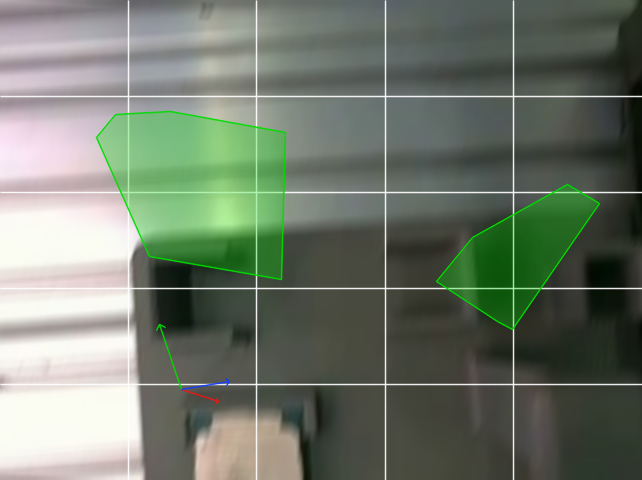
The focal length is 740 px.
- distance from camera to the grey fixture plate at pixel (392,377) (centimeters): 31.0
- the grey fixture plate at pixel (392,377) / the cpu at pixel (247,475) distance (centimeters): 7.2
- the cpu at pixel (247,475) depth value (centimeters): 29.4
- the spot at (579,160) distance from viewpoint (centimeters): 32.4
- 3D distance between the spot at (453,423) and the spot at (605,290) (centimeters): 8.5
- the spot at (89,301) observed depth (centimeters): 32.6
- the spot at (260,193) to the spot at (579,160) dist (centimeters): 14.3
